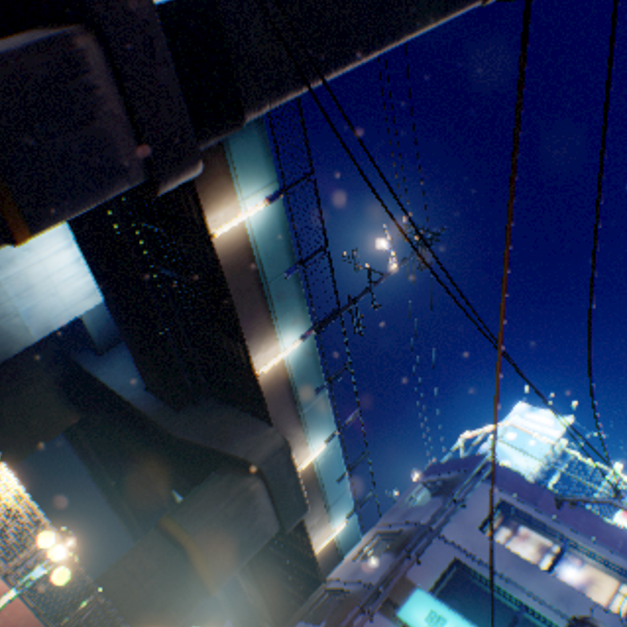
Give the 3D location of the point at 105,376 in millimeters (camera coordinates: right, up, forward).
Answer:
(-8081, -2507, 25063)

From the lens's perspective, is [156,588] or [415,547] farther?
[415,547]

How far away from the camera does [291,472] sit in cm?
2145

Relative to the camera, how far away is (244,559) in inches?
838

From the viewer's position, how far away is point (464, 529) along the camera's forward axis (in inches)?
885

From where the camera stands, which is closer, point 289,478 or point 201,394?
point 289,478

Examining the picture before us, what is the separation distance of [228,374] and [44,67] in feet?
39.8

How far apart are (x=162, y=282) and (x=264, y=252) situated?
378 cm

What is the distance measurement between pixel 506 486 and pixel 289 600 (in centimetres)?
1482

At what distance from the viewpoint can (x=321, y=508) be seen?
2515 centimetres

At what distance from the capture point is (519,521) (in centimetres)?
2296

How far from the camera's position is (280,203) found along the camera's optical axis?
714 inches

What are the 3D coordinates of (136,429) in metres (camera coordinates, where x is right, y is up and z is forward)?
(-6.72, -4.50, 24.49)

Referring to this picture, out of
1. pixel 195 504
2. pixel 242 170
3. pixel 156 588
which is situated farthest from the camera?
pixel 195 504

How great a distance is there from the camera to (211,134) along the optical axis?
14.9 m

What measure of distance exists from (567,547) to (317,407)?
33.4 ft

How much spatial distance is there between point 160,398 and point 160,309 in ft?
14.3

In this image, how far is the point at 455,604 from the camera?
69.2ft

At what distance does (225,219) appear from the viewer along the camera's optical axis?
55.6 ft

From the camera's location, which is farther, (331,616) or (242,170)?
(331,616)

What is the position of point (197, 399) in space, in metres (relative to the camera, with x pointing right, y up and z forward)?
(-4.09, -3.14, 22.72)

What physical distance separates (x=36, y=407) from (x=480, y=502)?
61.3 ft

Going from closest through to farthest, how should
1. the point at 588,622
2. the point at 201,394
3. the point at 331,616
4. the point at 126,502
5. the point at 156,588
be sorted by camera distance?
the point at 588,622 → the point at 156,588 → the point at 331,616 → the point at 201,394 → the point at 126,502
